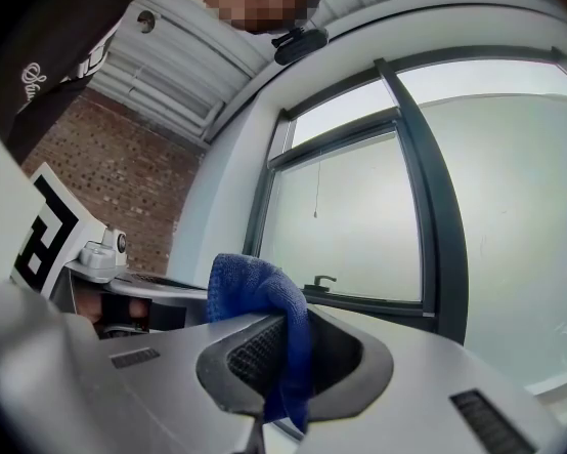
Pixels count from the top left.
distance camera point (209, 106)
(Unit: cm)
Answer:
166.2
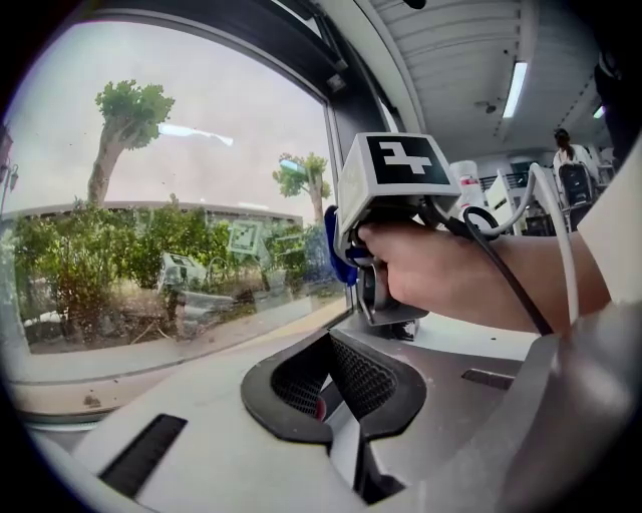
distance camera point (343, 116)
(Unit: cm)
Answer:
30.1
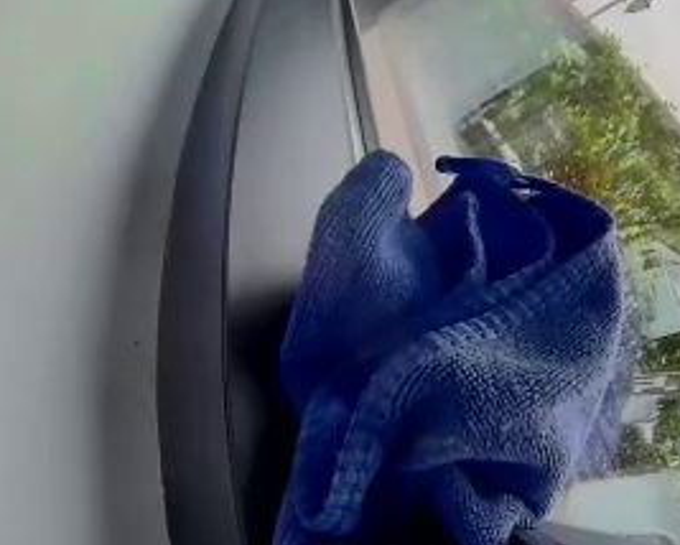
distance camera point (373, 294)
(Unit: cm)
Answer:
10.1
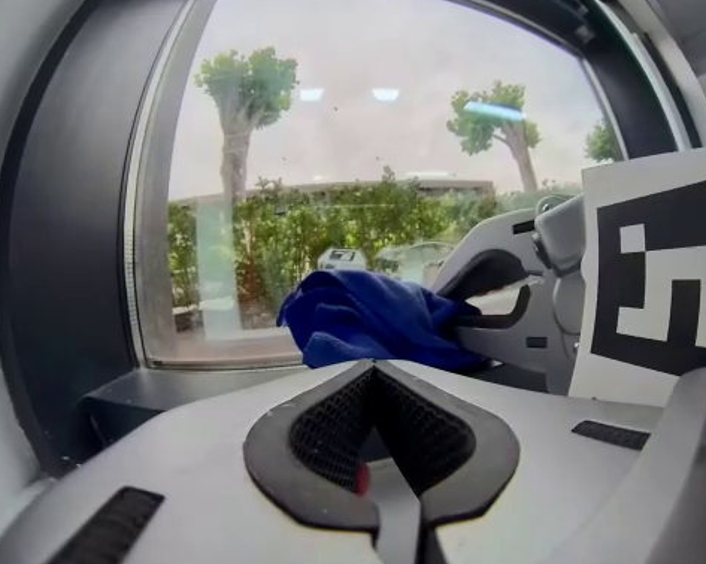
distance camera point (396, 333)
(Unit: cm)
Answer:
13.4
